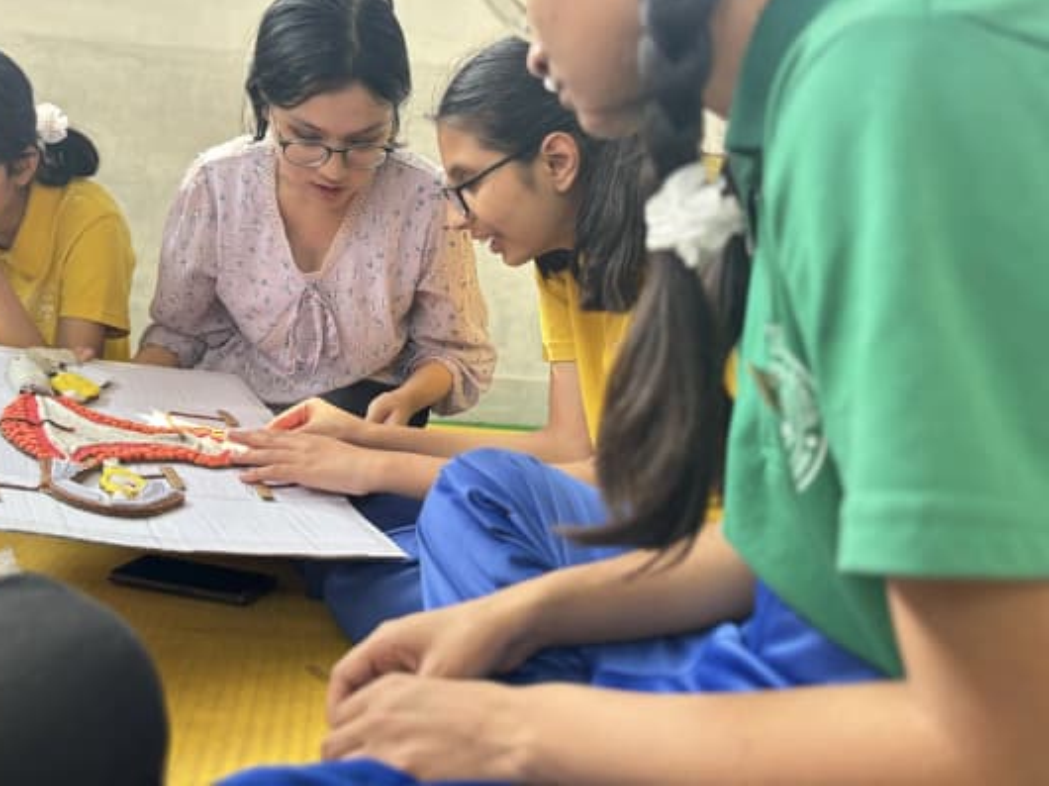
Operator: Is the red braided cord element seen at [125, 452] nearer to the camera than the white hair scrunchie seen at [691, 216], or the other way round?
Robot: white hair scrunchie
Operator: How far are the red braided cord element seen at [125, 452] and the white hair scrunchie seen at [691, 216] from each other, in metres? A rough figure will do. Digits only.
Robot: 0.8
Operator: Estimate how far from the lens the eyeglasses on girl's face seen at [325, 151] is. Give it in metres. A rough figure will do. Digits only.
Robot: 2.1
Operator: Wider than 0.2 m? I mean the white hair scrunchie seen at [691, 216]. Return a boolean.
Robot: false
